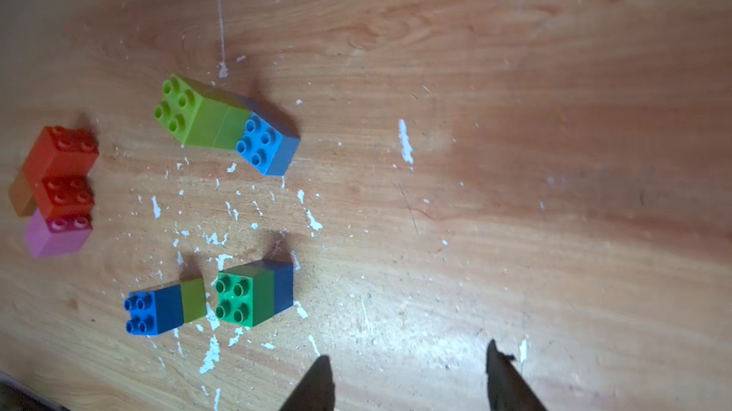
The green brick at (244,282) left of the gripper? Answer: yep
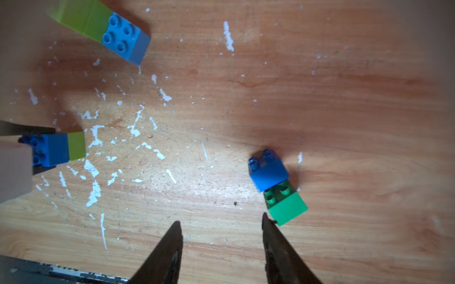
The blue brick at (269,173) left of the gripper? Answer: nope
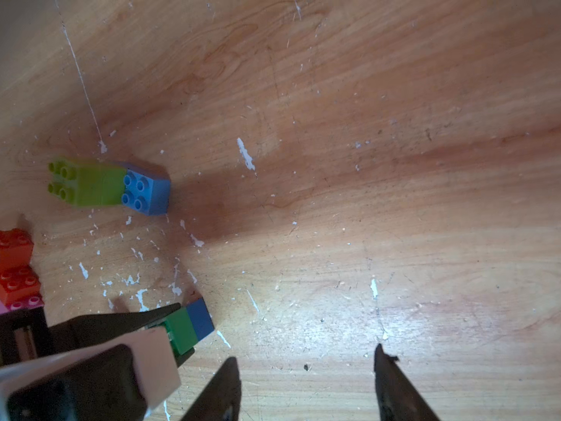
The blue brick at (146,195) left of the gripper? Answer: yep
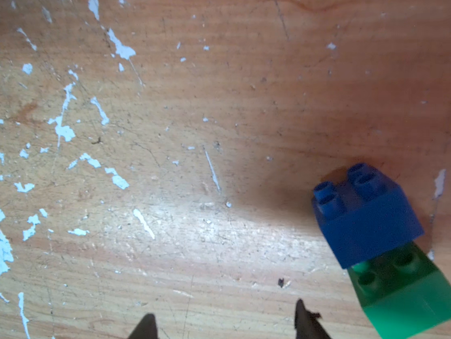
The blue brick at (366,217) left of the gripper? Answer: nope
